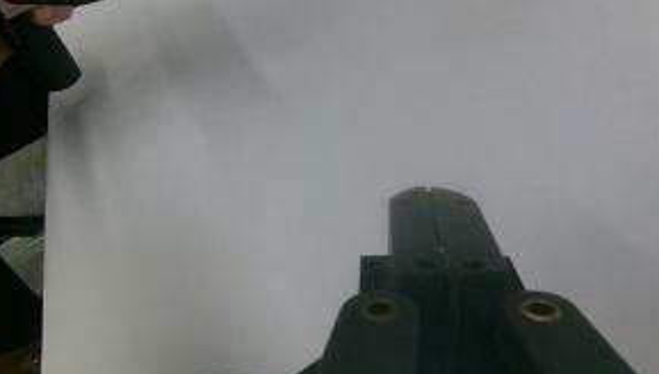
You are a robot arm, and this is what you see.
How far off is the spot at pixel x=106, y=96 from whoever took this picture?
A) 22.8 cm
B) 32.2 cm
B
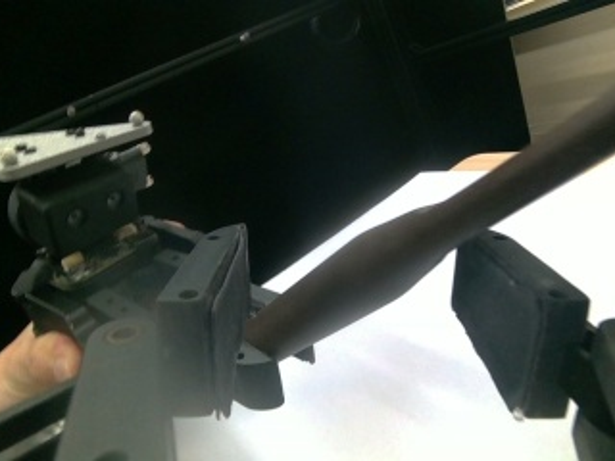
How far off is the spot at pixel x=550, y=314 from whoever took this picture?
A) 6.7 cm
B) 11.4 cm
A
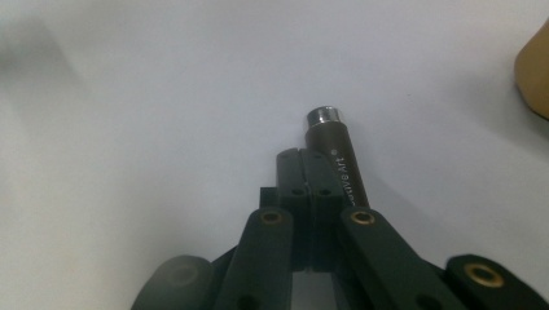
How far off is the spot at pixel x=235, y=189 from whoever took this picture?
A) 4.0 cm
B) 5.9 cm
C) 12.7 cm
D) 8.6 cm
C
